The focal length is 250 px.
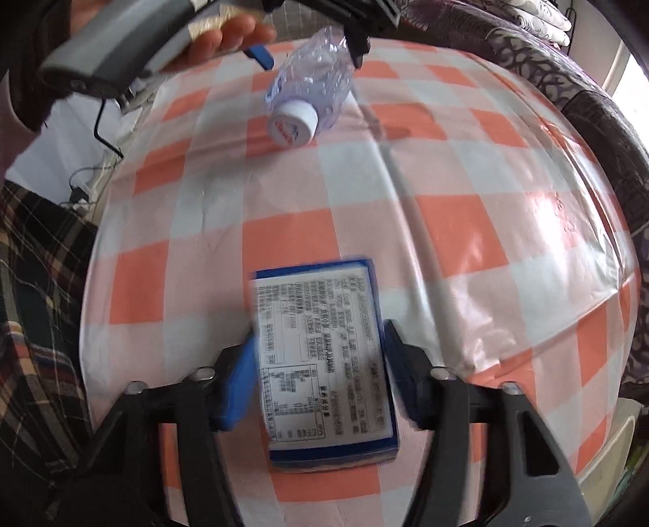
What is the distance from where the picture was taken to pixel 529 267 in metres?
0.131

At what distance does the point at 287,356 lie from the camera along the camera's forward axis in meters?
0.097

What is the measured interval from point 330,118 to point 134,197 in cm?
17.7

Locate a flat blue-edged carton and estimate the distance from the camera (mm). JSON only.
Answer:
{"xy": [325, 365], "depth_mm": 95}

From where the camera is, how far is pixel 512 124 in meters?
0.189

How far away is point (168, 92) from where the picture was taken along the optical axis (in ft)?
0.783

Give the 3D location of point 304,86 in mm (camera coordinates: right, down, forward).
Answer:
(-14, -120, 137)

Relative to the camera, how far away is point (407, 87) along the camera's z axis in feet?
0.680

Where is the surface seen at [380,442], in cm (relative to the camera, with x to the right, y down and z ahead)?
(2.2, 7.0, 7.9)

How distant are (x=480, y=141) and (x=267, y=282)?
21.7 cm

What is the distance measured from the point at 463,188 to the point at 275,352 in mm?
162

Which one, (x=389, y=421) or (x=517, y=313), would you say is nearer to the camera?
(x=389, y=421)

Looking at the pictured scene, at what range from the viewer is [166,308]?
5.15 inches

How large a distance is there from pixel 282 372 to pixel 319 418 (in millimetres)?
24

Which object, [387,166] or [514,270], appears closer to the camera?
[514,270]

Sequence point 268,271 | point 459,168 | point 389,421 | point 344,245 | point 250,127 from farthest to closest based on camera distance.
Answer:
point 250,127
point 459,168
point 344,245
point 268,271
point 389,421

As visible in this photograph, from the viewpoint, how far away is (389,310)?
127 millimetres

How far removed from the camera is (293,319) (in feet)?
0.339
